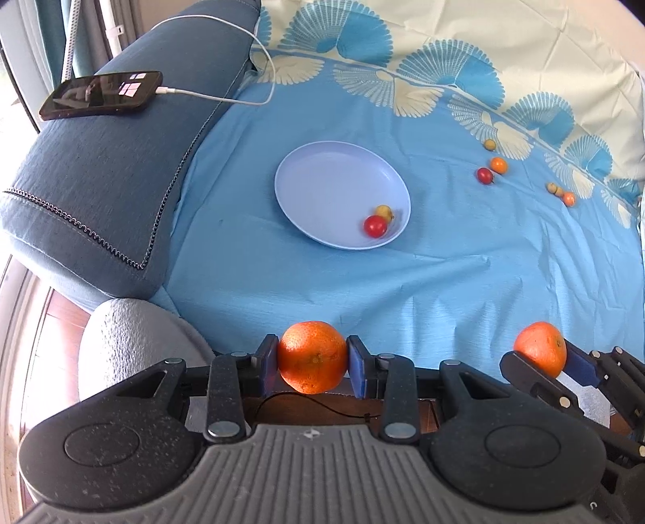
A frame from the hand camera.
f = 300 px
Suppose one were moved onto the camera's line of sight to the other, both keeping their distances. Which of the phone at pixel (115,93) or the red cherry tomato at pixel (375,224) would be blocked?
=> the red cherry tomato
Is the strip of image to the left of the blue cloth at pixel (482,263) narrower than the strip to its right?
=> no
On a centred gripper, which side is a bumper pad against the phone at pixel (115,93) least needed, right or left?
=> right
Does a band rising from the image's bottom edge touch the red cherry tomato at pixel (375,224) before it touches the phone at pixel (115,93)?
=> yes
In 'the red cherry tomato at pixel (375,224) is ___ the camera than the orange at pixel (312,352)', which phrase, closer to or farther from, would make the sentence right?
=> farther from
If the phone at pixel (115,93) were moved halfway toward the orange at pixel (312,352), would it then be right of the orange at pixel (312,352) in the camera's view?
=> no
